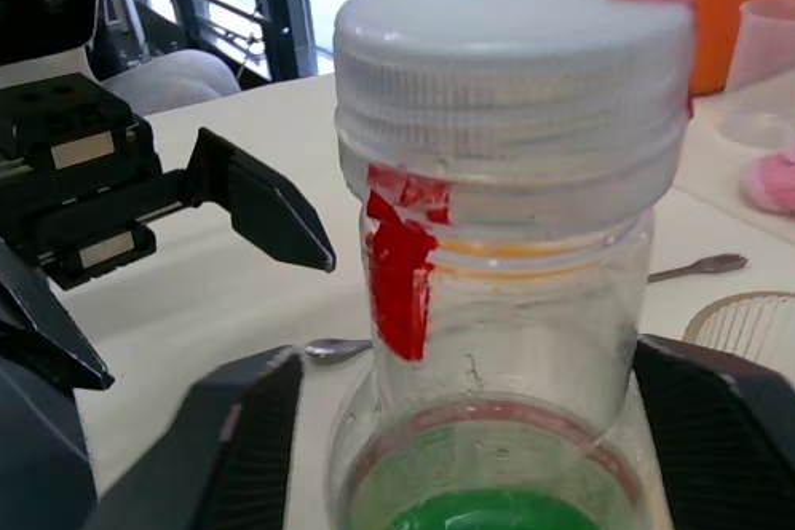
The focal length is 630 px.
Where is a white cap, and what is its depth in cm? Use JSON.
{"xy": [529, 88], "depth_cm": 5.8}
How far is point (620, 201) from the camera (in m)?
0.069
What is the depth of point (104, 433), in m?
0.269
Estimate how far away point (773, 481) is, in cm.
6.4
